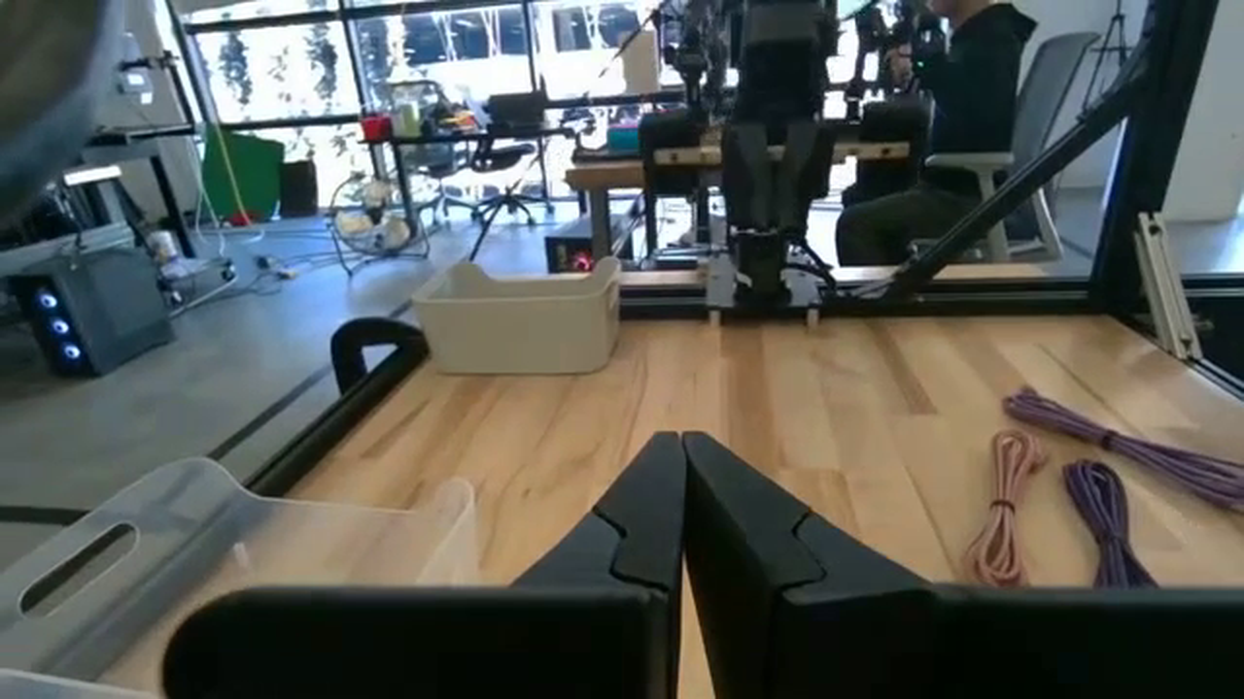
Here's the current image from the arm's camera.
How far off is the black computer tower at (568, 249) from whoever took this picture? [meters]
About 2.476 metres from the camera.
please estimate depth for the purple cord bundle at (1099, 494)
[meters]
The camera is 0.398 metres from the purple cord bundle at (1099, 494).
